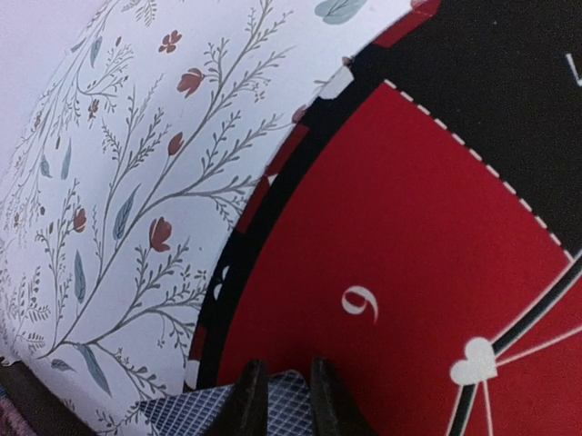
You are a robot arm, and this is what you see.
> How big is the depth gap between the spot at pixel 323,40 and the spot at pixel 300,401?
Approx. 0.021 meters.
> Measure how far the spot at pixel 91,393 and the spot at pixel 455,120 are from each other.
Approx. 0.232 meters.
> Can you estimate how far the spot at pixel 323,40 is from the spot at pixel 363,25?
Approx. 0.018 meters.
